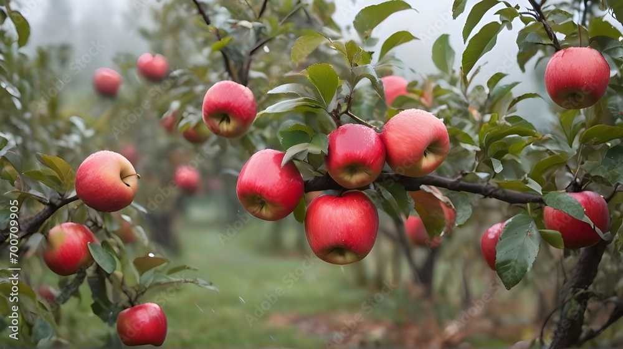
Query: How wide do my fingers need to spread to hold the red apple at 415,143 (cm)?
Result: 7.2 cm wide.
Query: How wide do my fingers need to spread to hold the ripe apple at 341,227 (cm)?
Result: 8.0 cm wide.
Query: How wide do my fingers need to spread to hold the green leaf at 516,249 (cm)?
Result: 4.3 cm wide.
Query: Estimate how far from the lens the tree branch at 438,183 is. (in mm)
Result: It's about 785 mm away.
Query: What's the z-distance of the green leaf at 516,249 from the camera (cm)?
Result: Depth: 73.3 cm.
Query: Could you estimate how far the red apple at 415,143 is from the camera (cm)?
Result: The red apple at 415,143 sits about 72.5 cm away.
